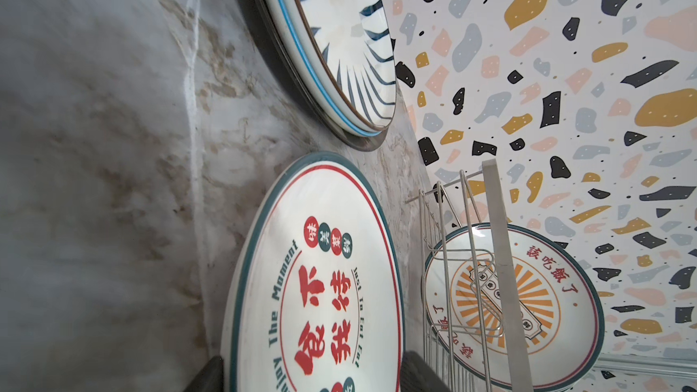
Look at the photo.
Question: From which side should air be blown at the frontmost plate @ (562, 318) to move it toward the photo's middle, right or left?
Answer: right

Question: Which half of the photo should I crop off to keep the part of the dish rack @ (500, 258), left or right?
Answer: left

